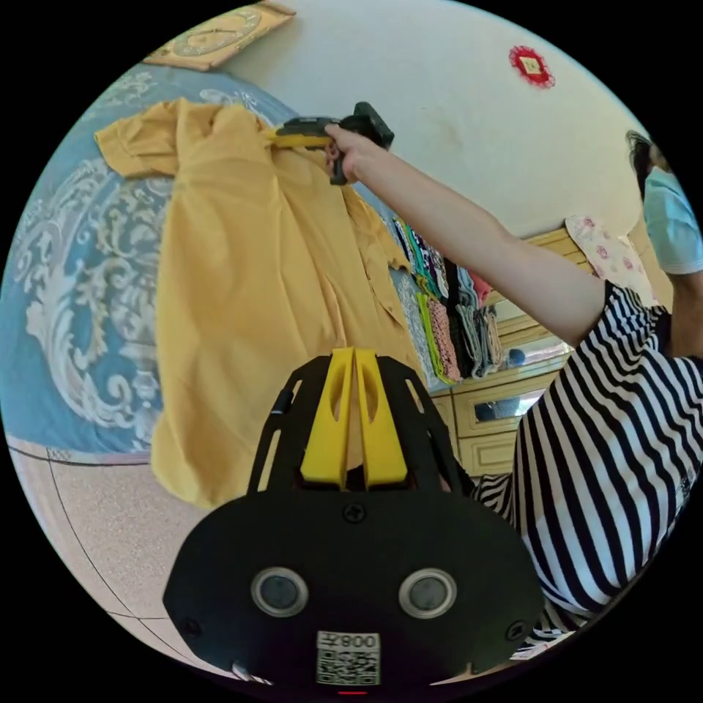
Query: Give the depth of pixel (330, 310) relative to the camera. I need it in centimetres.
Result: 34.3
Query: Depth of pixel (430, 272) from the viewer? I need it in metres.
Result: 0.915
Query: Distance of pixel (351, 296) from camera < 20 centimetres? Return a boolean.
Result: false
